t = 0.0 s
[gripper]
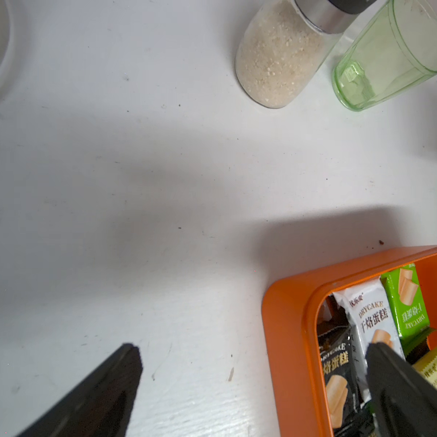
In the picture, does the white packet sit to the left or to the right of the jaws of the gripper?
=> Right.
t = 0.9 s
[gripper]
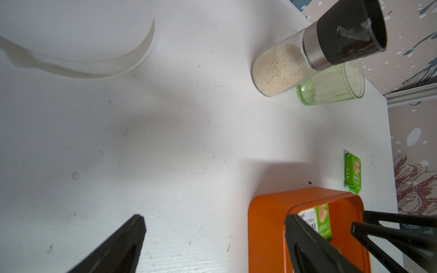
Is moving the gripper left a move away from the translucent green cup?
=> Yes.
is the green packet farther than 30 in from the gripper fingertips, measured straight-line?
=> No.
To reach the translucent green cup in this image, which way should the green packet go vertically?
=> Up.
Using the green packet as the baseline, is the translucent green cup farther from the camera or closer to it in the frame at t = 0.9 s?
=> Closer.
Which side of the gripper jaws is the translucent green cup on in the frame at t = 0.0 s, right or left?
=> Right.
